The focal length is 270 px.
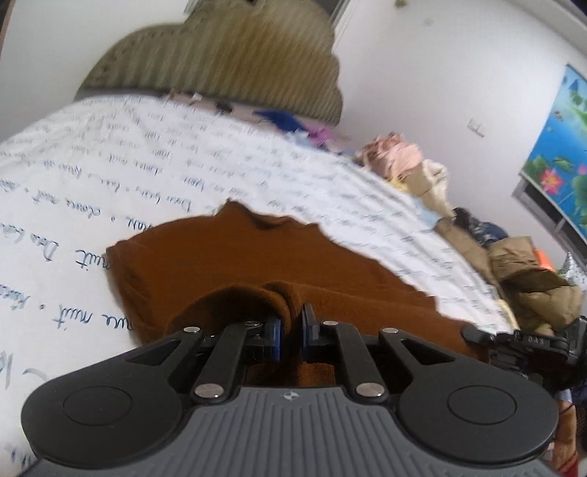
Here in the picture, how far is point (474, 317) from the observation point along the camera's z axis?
1.536ft

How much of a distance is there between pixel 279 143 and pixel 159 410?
0.743 metres

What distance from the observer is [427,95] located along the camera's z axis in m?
1.895

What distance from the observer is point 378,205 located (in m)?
0.703

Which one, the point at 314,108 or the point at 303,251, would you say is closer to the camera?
the point at 303,251

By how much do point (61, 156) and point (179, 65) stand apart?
988 mm

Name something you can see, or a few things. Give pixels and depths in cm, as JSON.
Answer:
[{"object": "bed sheet", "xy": [92, 184], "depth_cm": 28.1}, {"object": "brown garment", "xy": [257, 264], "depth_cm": 32.3}]

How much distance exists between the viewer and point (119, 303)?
20.4cm

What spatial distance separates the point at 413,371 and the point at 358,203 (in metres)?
0.631

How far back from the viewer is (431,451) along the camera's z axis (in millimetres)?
37

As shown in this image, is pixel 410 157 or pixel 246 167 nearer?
pixel 246 167

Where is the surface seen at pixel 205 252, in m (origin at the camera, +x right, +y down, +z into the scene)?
(-0.094, 0.010, 0.297)

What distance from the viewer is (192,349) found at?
3.10 inches

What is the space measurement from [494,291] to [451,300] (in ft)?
0.871

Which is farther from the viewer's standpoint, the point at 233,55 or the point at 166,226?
the point at 233,55

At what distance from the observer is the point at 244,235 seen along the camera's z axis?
14.00 inches

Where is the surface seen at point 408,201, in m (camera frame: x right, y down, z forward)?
(0.391, -0.139, 0.836)

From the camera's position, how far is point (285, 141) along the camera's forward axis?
73.9 centimetres
